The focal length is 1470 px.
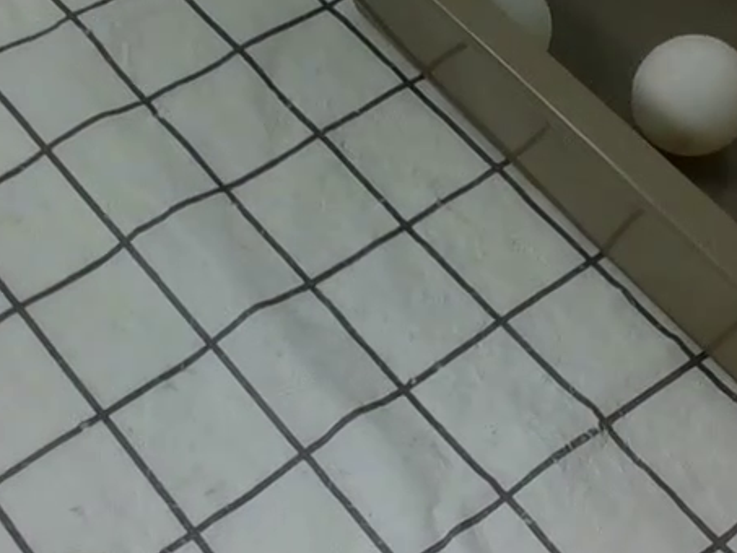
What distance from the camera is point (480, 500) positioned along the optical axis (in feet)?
1.409

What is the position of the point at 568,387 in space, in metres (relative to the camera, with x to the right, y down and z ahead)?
(0.062, 0.034, 0.452)

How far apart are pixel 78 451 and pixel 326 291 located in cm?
9.2

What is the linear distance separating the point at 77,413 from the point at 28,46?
0.504 feet

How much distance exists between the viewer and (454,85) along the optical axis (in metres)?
0.504

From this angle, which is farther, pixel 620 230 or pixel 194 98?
pixel 194 98

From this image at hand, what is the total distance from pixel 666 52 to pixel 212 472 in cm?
20.3

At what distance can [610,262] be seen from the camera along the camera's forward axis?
18.94 inches

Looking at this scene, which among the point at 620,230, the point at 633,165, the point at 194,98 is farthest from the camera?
the point at 194,98

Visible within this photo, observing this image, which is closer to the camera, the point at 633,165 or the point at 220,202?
the point at 633,165

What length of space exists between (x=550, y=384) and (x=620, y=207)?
0.194 ft

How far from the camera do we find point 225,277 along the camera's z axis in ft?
1.550

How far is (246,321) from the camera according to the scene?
46.3 centimetres

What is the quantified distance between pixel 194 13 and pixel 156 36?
0.057 feet

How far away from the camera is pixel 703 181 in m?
0.498

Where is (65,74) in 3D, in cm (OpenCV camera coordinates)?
(-10.6, -7.1, 52.1)

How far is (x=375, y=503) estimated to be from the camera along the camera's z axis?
0.428m

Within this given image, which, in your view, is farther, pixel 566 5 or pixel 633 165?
pixel 566 5

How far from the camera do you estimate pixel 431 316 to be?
1.529ft

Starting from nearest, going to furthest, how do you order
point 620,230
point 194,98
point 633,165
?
point 633,165
point 620,230
point 194,98

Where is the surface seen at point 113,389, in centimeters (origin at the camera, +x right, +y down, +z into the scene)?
(-7.7, 3.4, 44.8)

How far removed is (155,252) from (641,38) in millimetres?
195

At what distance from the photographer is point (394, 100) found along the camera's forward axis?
1.702 feet
